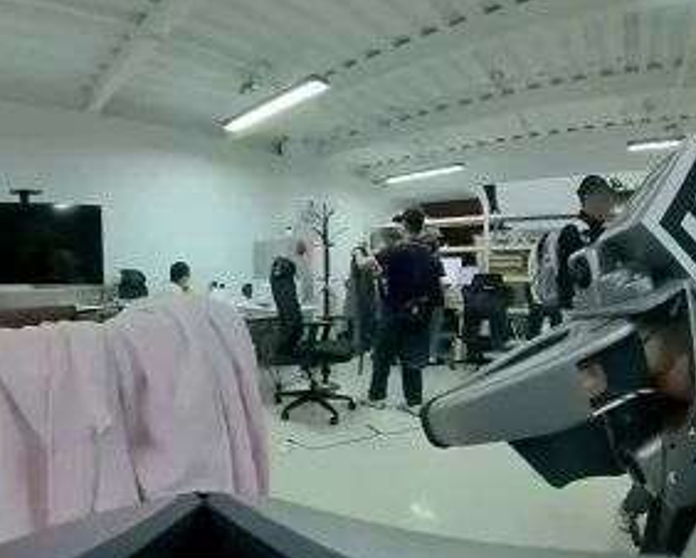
Prompt: Roughly how far is the point at x=413, y=462 from the point at x=77, y=191 in the actual scene? Report lengths in feet. Round it. Digits only.
Response: 11

Prompt: Check whether the point at x=413, y=462 lies at a greater depth than the point at x=272, y=146. (Y/N)
Response: N

Prompt: In this picture, how far from the camera is the point at x=77, y=191? Report lengths in feet. Round it. Digits only.
Response: 9

Prompt: At what distance from the camera does the point at x=114, y=102 appear? Report lengths in feet. Round it. Digits only.
Response: 10

Prompt: Depth of the point at x=302, y=435 from the viewer? Report lengths in feet. Round it. Digits only.
Response: 8

Prompt: Range to the point at x=203, y=383? Report lengths in feet. Round it. Digits only.
Response: 1

